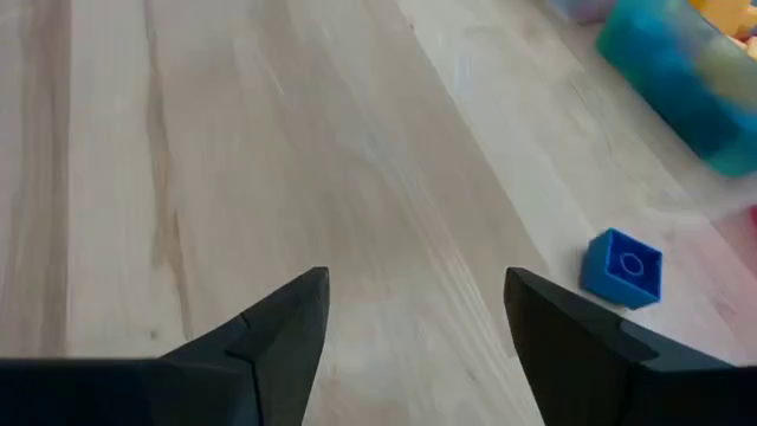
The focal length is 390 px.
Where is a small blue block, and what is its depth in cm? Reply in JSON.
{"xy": [621, 270], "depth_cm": 20.5}
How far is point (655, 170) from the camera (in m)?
0.280
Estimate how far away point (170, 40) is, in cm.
25.6
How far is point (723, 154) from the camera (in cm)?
28.5
